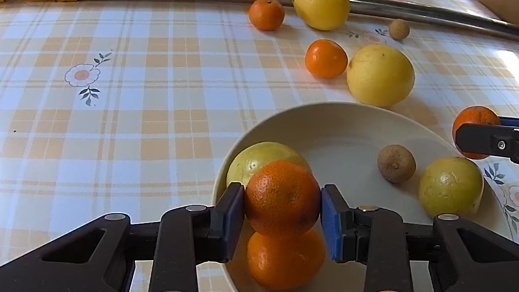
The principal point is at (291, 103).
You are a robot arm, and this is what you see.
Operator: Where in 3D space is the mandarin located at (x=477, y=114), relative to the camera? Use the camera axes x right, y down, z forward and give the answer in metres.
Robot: (0.138, 0.007, 0.232)
